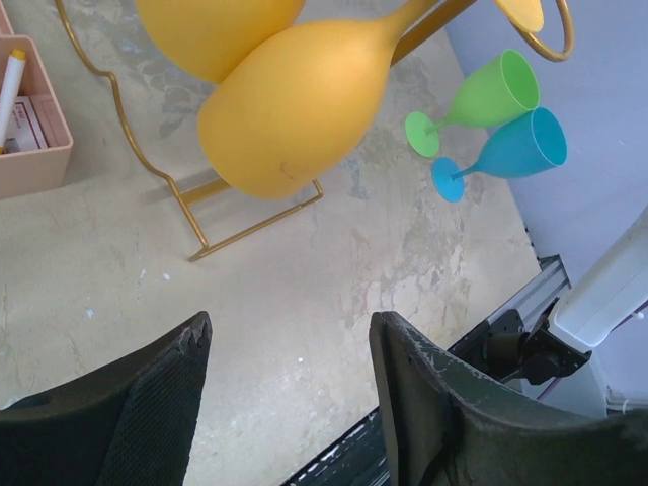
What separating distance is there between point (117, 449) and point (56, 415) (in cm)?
1.7

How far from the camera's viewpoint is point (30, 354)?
1.091 ft

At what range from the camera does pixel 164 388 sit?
0.098 metres

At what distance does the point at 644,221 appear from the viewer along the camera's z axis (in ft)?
1.271

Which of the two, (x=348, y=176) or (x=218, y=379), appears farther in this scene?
(x=348, y=176)

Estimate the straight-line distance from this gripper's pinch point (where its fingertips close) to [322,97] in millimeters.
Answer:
113

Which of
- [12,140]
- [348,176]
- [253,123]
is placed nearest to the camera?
[253,123]

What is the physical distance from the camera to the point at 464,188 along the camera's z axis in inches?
27.64

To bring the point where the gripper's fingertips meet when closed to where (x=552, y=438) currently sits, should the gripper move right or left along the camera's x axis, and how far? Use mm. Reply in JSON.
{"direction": "right", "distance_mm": 31}

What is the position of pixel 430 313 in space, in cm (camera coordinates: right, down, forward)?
(14.7, 9.7, 59.7)

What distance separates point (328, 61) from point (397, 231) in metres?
0.408

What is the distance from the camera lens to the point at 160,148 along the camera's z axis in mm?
429

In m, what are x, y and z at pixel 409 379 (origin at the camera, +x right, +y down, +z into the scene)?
(0.021, 0.033, 0.104)

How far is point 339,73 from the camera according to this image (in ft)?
0.677

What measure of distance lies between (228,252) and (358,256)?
0.173 metres

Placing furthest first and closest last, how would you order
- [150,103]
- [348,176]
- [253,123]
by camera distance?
1. [348,176]
2. [150,103]
3. [253,123]

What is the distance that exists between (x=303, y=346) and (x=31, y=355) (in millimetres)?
248

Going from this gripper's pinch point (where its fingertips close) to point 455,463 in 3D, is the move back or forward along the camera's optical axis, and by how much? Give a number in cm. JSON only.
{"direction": "back", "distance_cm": 7.8}

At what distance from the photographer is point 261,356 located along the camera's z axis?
1.449ft

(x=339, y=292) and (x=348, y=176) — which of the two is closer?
(x=339, y=292)

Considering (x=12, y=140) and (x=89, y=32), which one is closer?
(x=12, y=140)

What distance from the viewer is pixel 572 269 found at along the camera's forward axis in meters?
0.801

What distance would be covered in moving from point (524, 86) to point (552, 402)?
493 millimetres

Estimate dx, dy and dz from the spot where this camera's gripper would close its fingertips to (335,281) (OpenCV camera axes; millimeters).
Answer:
(22, 20, 367)

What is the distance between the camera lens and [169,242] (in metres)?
0.413

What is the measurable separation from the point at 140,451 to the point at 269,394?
0.370 metres

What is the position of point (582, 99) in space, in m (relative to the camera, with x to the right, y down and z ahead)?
(0.419, -0.232, 0.700)
